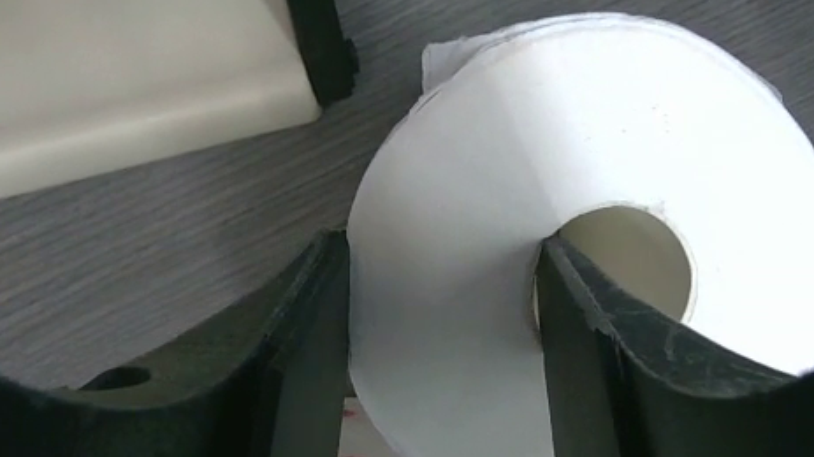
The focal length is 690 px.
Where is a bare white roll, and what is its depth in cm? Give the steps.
Location: (570, 116)
Endpoints: (359, 395), (781, 105)
Apparent size = sqrt((781 - 359)^2 + (395 - 105)^2) = 512 px
True size ≈ 10.6 cm
Depth = focal length * true size / apparent size = 690 * 10.6 / 512 = 14.3 cm
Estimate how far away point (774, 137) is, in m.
0.144
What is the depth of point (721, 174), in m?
0.143
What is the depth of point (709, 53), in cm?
14.2
